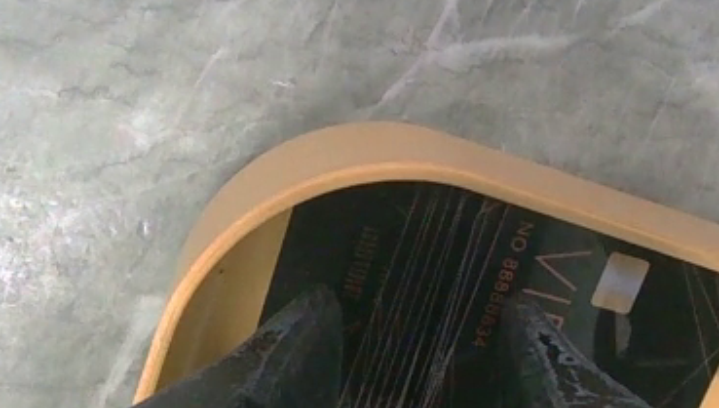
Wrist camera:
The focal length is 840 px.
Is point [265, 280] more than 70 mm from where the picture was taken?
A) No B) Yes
B)
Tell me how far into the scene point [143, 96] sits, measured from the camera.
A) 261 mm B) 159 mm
B)
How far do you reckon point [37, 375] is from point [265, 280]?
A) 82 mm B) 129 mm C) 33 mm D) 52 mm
D)
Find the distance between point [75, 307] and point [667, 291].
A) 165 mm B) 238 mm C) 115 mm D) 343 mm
C)
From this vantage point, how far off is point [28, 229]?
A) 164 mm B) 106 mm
A)
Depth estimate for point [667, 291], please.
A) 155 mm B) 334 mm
A)
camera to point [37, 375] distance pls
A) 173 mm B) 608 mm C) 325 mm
A)
